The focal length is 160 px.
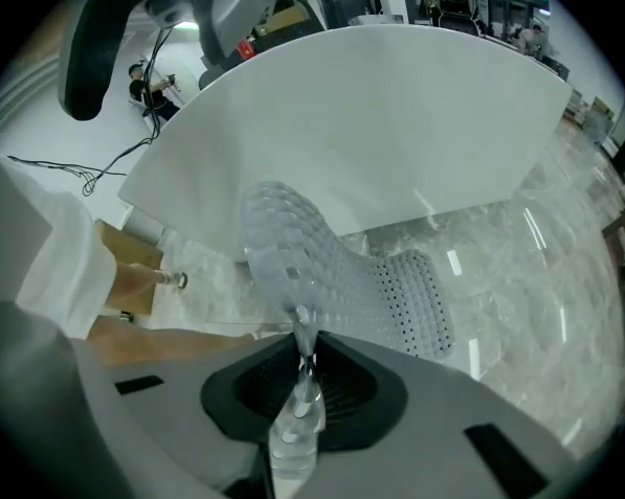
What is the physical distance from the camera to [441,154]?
0.324 m

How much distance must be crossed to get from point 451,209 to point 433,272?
30.0cm

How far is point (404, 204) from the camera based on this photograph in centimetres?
50.6

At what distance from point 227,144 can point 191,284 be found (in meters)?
0.896

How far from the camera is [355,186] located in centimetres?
44.5

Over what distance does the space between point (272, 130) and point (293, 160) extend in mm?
91

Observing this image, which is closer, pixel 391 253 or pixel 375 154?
pixel 375 154

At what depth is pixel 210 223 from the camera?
522 mm

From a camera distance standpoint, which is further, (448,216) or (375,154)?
(448,216)

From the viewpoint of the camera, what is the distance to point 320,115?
10.84 inches

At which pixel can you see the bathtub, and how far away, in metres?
(373,130), 0.295 metres

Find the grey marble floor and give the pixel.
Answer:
[561, 327]

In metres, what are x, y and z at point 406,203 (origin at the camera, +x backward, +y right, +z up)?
(-0.502, 0.334, 0.165)

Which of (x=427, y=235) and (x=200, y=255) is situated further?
(x=200, y=255)

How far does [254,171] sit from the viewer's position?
1.252 feet

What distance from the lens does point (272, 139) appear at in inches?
12.52

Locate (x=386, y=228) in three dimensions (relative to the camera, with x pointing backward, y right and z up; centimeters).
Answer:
(-58.7, 29.3, 8.4)

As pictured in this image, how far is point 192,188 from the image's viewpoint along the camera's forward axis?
1.287ft

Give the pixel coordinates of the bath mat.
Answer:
[352,281]

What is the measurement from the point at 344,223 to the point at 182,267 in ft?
3.707
